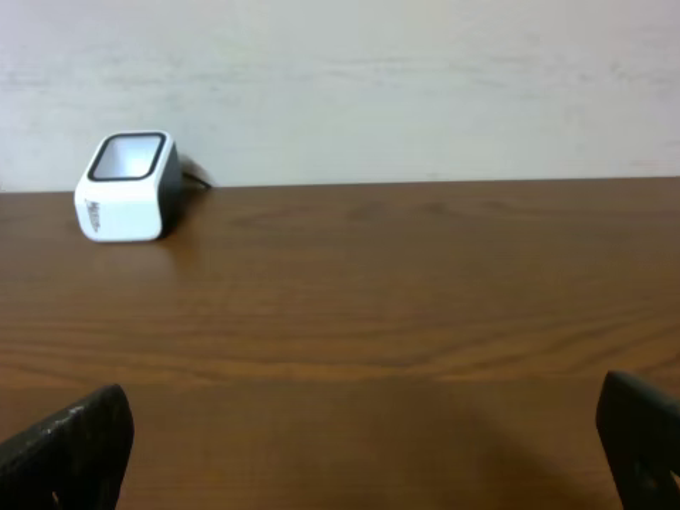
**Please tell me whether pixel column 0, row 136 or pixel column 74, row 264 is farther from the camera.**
Pixel column 0, row 136.

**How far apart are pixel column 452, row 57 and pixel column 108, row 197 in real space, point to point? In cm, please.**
Approximately 40.9cm.

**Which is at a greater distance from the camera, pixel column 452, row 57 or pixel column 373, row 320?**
Pixel column 452, row 57.

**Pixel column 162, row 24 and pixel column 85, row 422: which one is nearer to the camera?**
Pixel column 85, row 422.

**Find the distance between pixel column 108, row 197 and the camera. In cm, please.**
Approximately 47.6cm.

